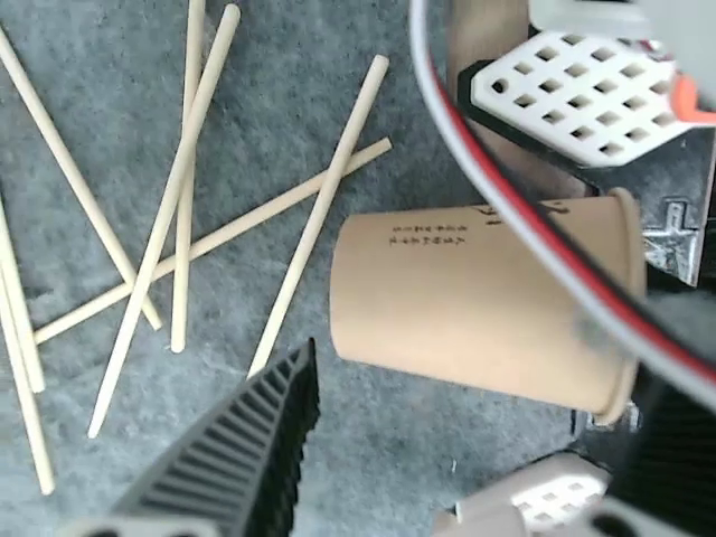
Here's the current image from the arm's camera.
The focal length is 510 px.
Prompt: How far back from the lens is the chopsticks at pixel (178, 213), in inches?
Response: 7.4 inches.

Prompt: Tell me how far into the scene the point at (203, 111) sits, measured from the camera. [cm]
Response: 17.2 centimeters.

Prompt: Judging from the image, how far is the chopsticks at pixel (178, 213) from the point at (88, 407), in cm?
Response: 10.6 centimeters.

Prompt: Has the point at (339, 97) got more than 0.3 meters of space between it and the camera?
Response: No.

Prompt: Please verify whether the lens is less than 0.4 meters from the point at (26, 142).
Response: Yes.

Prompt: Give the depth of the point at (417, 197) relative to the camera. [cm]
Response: 18.2 centimeters.

